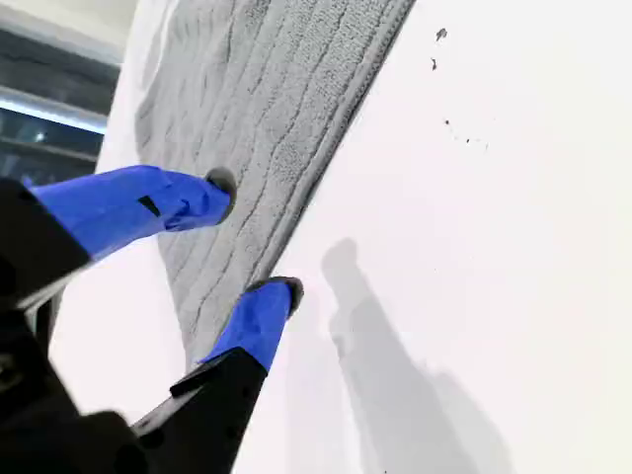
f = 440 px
Could you estimate how much farther the spot at (162, 162) is from the camera than the spot at (457, 250)?
(A) 26.7 centimeters
(B) 15.9 centimeters
-> A
What's the z-distance of the spot at (383, 342) from the camera?
(A) 56.9 centimeters
(B) 28.8 centimeters
(C) 14.5 centimeters
-> C
Could you work out the distance between the spot at (458, 353) and the spot at (383, 342)?
(A) 1.6 centimeters
(B) 0.9 centimeters
(C) 3.0 centimeters
-> C
The spot at (412, 397) and the spot at (249, 203): how much farther off is the second one?
(A) 19.5 centimeters
(B) 10.5 centimeters
-> B
please estimate depth for the spot at (423, 221)
(A) 13.7 centimeters
(B) 8.4 centimeters
(C) 22.5 centimeters
-> A
